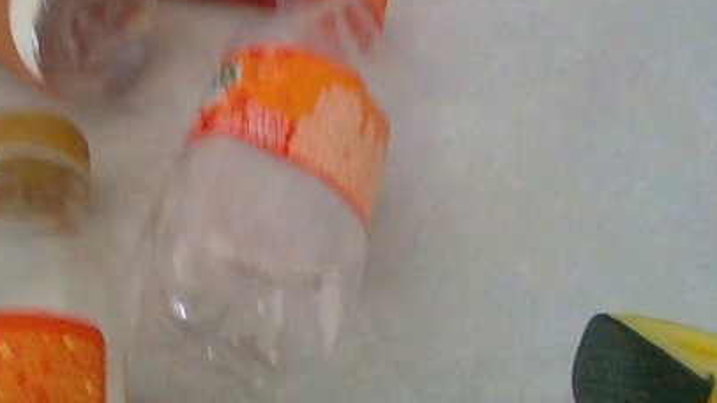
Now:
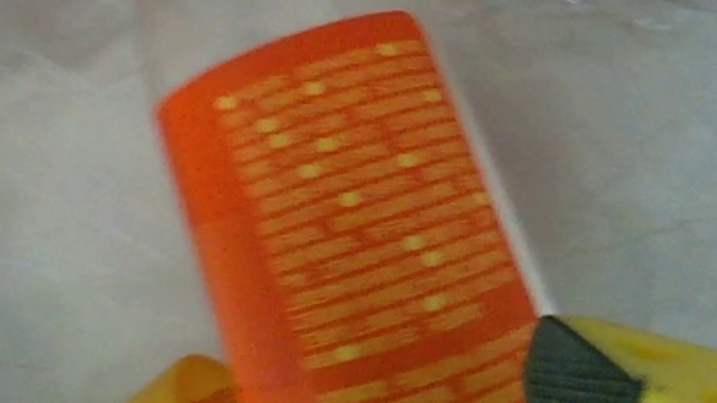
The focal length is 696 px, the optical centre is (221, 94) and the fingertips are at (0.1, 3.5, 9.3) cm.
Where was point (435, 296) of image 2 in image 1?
out of view
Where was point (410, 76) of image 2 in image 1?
[80, 368]
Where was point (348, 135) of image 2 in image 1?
[15, 391]
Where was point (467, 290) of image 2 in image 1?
out of view
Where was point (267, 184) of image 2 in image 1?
out of view
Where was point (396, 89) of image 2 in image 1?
[65, 372]
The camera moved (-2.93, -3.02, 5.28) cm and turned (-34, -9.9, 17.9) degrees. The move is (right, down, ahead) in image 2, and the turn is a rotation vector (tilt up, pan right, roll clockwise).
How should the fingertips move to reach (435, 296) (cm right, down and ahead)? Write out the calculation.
In image 1: out of view, so can't triangulate
Estimated depth: about 10.3 cm
Right of the camera = (x - centre x) * depth / focal length = (435 - 221) * 10.3 / 696 = 3.2 cm
Down from the camera = (y - centre y) * depth / focal length = (296 - 94) * 10.3 / 696 = 3.0 cm
Offset = (right, down, depth) - fingertips = (3.2, 3.0, 10.3) - (0.1, 3.5, 9.3) = (3.1, -0.5, 1.0) cm
Is that point where the fingertips would close? maybe
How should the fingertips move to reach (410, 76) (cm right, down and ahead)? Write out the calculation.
In image 1: (80, 368)
Lens distortion: small
Corrected for the turn = (80, 368) rotated by (34, 9.9, -17.9) degrees = (229, -46)
Parallax in x = 229 - 410 = -181 px
Pixels from centre = 229 - 221 = 8 px
Depth = (focal length * move right - pixels from centre * move ahead) / parallax = (696 * (-2.93) - 8 * 5.28) / (-181) = (-2039.28 - 42.24) / (-181) = -2081.52 / (-181) = 11.5 cm
Right of the camera = (x - centre x) * depth / focal length = (410 - 221) * 11.5 / 696 = 3.1 cm
Down from the camera = (y - centre y) * depth / focal length = (76 - 94) * 11.5 / 696 = -0.3 cm
Offset = (right, down, depth) - fingertips = (3.1, -0.3, 11.5) - (0.1, 3.5, 9.3) = (3.0, -3.8, 2.2) cm
Is that point where the fingertips would close? no
